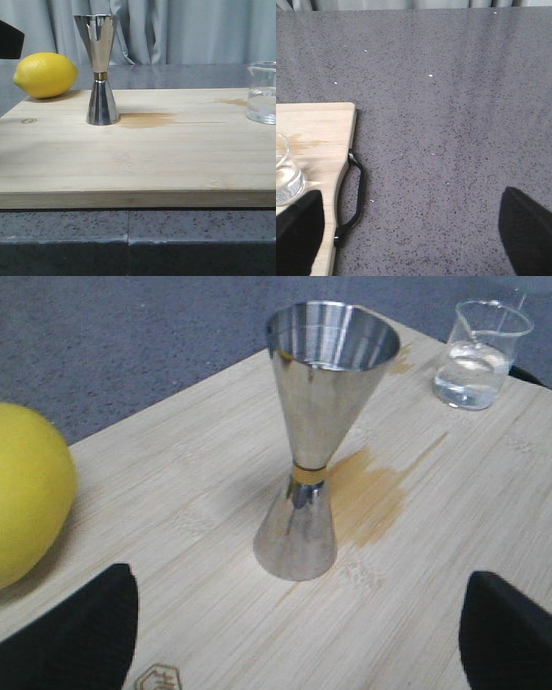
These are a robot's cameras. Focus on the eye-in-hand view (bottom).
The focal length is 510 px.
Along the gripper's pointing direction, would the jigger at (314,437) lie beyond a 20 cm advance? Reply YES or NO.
NO.
